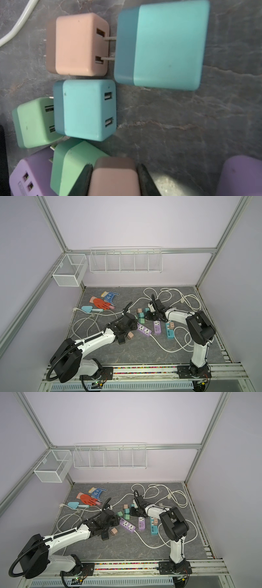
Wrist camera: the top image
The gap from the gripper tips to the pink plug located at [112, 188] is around 2.3 cm.
